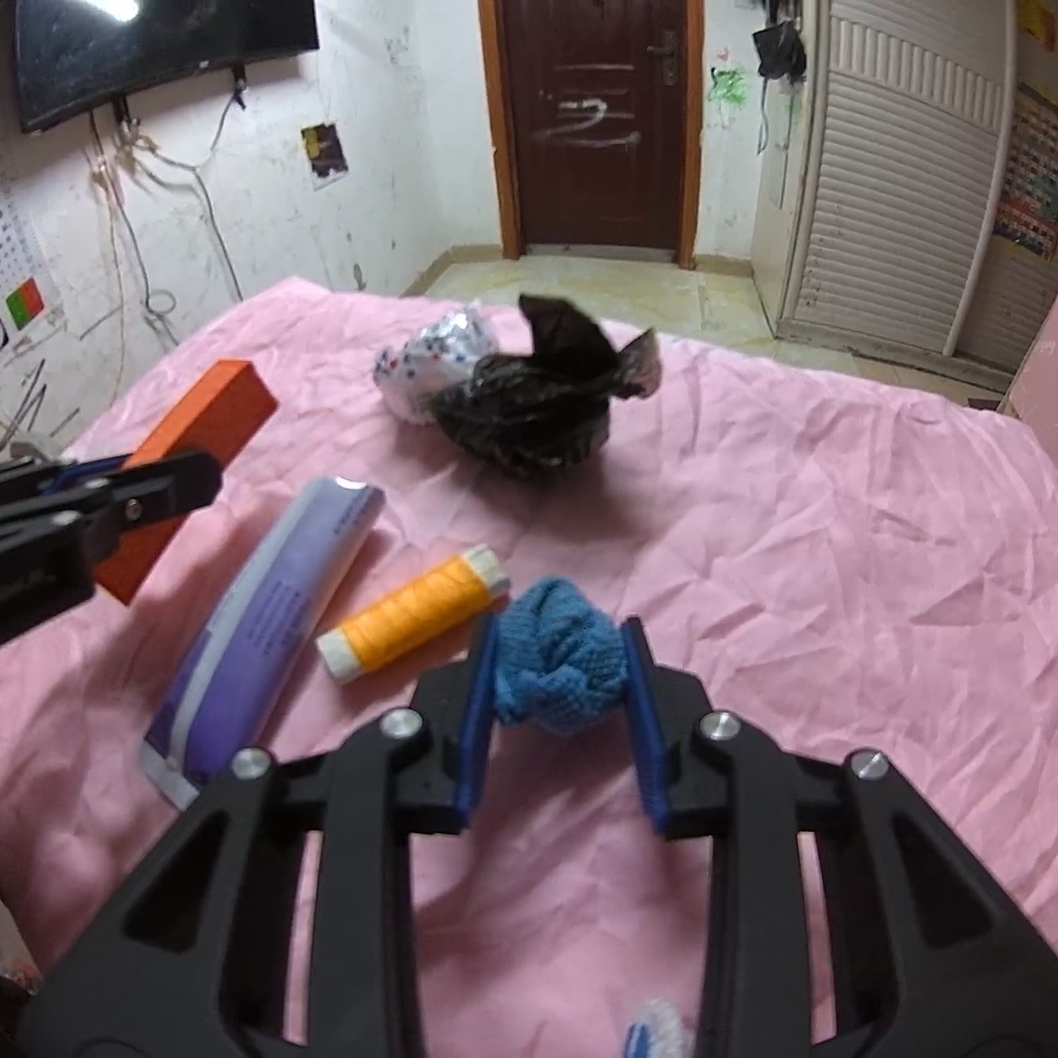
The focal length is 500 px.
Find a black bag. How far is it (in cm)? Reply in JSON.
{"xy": [530, 404], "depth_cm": 14.5}
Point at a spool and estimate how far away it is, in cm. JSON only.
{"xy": [412, 615], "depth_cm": 13.1}
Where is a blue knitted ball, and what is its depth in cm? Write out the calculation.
Pixel: (558, 664)
Edge pixels: (494, 652), (626, 657)
Apparent size = √((626 - 494)² + (657 - 652)²) = 132 px
Physical size ≈ 2.8 cm
Distance = focal length · physical size / apparent size = 500 · 2.8 / 132 = 10.6 cm
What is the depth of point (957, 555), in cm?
13.8
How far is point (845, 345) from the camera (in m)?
1.573
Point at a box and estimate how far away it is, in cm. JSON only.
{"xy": [196, 432], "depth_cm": 13.0}
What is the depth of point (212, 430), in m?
0.136
